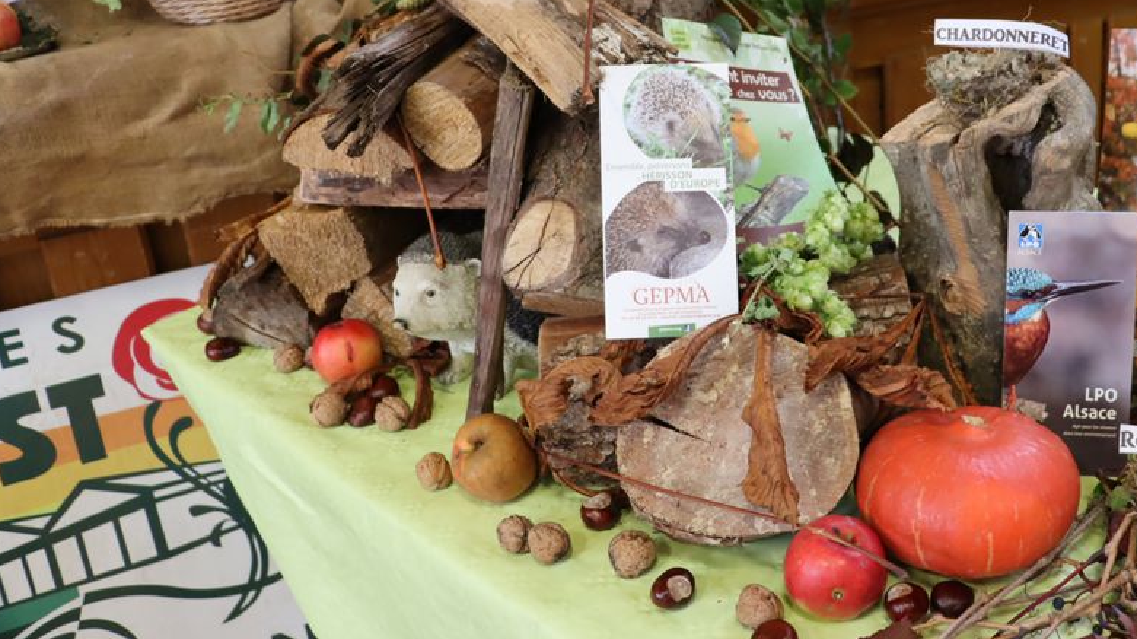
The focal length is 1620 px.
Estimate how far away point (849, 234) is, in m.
1.32
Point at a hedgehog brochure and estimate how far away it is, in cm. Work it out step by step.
Position in the image: (666, 200)
Edge pixels: (666, 66), (666, 337)
Span in pixels = 337 - 66 = 271 px
Real span ≈ 21.0 cm
Depth = focal length * real span / span in pixels = 1620 * 21.0 / 271 = 125.5 cm
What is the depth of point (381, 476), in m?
1.34
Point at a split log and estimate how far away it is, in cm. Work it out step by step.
Position in the image: (981, 184)
Edge pixels: (943, 368), (1018, 53)
Span in pixels = sqrt((1018 - 943)^2 + (368 - 53)^2) = 324 px
Real span ≈ 25.9 cm
Depth = focal length * real span / span in pixels = 1620 * 25.9 / 324 = 129.5 cm
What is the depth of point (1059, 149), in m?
1.26
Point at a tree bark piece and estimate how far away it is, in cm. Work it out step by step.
Position in the image: (494, 237)
Edge pixels: (480, 413), (515, 70)
Span in pixels = sqrt((515 - 480)^2 + (413 - 70)^2) = 345 px
Real span ≈ 28.4 cm
Depth = focal length * real span / span in pixels = 1620 * 28.4 / 345 = 133.4 cm
